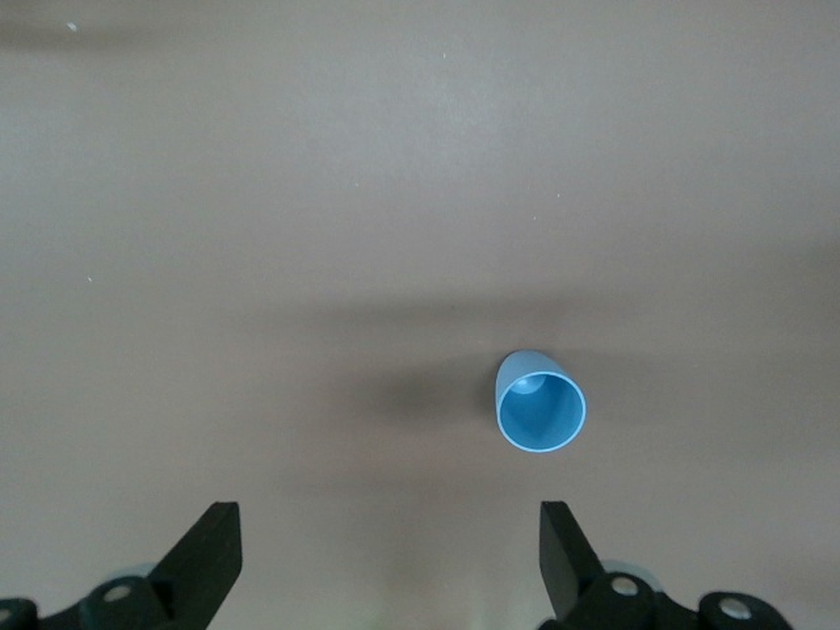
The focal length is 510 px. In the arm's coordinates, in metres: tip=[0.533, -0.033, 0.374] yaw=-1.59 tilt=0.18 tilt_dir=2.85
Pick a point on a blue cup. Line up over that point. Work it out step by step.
Blue cup: at (541, 406)
Where the gripper would land: (431, 285)
Gap right in the picture ≈ 0.112 m
Gap up in the picture ≈ -0.123 m
Picture right, in the arm's axes = (cos(yaw), sin(yaw)) = (cos(-1.59), sin(-1.59)) = (-0.019, -1.000)
Picture up, in the arm's axes = (-sin(yaw), cos(yaw)) = (1.000, -0.019)
Move = gap right × picture right + gap up × picture up = 0.112 × (-0.019, -1.000) + (-0.123) × (1.000, -0.019) = (-0.125, -0.110) m
New position = tip + move = (0.533, -0.033) + (-0.125, -0.110) = (0.408, -0.143) m
Distance to move = √((-0.125)² + (-0.110)²) = 0.167 m
Already lined up (within 0.02 m)? 0.167 ≥ 0.02, so no
